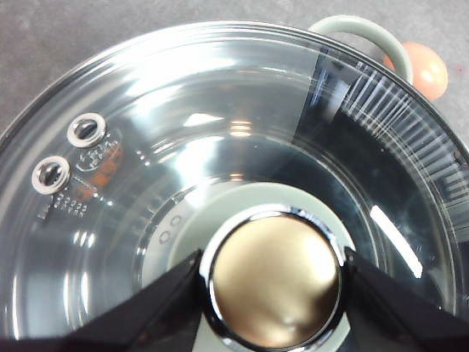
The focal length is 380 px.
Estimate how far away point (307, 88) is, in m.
0.209
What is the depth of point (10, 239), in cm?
16.2
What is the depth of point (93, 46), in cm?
32.9
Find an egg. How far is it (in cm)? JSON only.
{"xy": [430, 72], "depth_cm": 34.4}
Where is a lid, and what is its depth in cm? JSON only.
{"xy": [190, 126], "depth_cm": 20.5}
